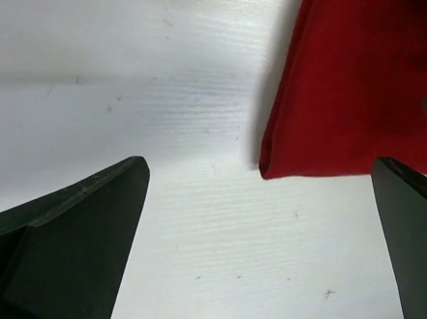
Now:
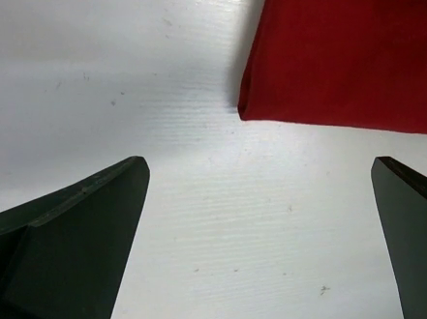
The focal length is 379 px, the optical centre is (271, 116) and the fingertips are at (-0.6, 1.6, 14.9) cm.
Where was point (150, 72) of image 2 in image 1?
[149, 75]
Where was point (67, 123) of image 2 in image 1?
[59, 130]
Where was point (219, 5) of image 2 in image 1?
[224, 3]
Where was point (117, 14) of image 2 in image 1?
[112, 15]
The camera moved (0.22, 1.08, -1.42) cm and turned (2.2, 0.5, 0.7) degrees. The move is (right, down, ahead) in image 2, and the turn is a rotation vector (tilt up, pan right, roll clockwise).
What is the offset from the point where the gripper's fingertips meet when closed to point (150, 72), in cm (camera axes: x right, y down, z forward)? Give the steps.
Match in image 1: (149, 75)
Lens distortion: small
With the camera's turn undone = (149, 75) rotated by (-2.2, -0.5, -0.7) degrees = (145, 91)
Shift in y = 91 − 72 = 19 px
Pixels from centre = 91 − 116 = -25 px
Depth = (focal length × move down − pixels from centre × move ahead) ÷ shift = (379 × 1.08 − (-25) × (-1.42)) ÷ 19 = (409.32 − 35.5) ÷ 19 = 373.82 ÷ 19 = 19.7 cm
Right of the camera = (x − centre x) × depth ÷ focal length = (150 − 271) × 19.7 ÷ 379 = -6.3 cm
Down from the camera = (y − centre y) × depth ÷ focal length = (72 − 116) × 19.7 ÷ 379 = -2.3 cm
From the fingertips = (right, down, depth) − fingertips = (-6.3, -2.3, 19.7) − (-0.6, 1.6, 14.9) = (-5.7, -3.9, 4.8) cm
Between the fingers? no
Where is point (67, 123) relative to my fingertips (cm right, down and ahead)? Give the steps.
Match in image 1: (59, 130)
Lens distortion: small
With the camera's turn undone = (59, 130) rotated by (-2.2, -0.5, -0.7) degrees = (54, 147)
Shift in y = 147 − 123 = 24 px
Pixels from centre = 147 − 116 = 31 px
Depth = (focal length × move down − pixels from centre × move ahead) ÷ shift = (379 × 1.08 − 31 × (-1.42)) ÷ 24 = (409.32 − (-44.02)) ÷ 24 = 453.34 ÷ 24 = 18.9 cm
Right of the camera = (x − centre x) × depth ÷ focal length = (67 − 271) × 18.9 ÷ 379 = -10.2 cm
Down from the camera = (y − centre y) × depth ÷ focal length = (123 − 116) × 18.9 ÷ 379 = 0.3 cm
From the fingertips = (right, down, depth) − fingertips = (-10.2, 0.3, 18.9) − (-0.6, 1.6, 14.9) = (-9.6, -1.3, 4.0) cm
Between the fingers? no
